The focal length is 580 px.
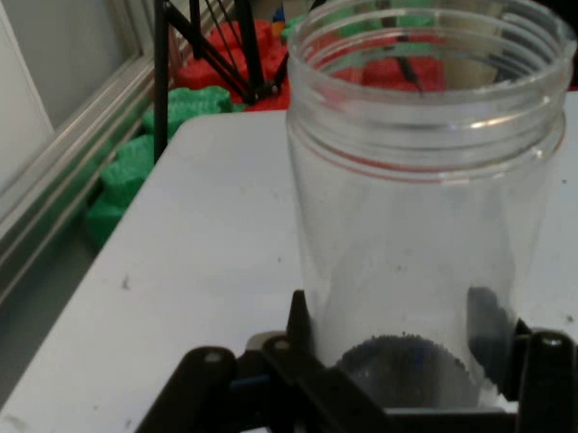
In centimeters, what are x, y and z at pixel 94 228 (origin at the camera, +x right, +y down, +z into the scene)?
(-24.5, 1.6, 72.9)

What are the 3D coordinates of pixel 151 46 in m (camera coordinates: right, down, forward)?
(-0.226, -0.282, 0.960)

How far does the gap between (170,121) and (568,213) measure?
544mm

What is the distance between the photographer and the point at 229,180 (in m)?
0.566

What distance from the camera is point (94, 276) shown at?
46.9cm

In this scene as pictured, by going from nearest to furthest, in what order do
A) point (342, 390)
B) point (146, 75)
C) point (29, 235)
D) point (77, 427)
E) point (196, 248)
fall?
1. point (342, 390)
2. point (77, 427)
3. point (196, 248)
4. point (29, 235)
5. point (146, 75)

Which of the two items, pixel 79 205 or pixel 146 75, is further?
pixel 146 75

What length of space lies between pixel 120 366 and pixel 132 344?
0.063 ft

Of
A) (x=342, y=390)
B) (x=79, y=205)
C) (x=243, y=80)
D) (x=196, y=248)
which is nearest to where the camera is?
(x=342, y=390)

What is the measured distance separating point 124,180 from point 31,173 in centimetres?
10.3

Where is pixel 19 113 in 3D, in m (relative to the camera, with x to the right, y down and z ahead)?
(-0.324, -0.125, 0.702)

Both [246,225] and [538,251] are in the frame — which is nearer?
[538,251]

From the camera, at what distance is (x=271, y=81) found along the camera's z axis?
2.713 feet

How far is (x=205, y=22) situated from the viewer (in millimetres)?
1088

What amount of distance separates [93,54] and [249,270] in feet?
1.862

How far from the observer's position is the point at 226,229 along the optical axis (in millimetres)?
500

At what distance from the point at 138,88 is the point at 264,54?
24.7cm

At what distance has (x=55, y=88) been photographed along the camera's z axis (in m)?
0.773

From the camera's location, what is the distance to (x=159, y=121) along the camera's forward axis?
2.214ft

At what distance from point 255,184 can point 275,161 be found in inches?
1.74

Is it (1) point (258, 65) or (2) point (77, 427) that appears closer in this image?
(2) point (77, 427)

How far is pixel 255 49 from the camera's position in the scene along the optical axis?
79.5cm

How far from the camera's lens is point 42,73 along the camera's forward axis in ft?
2.456
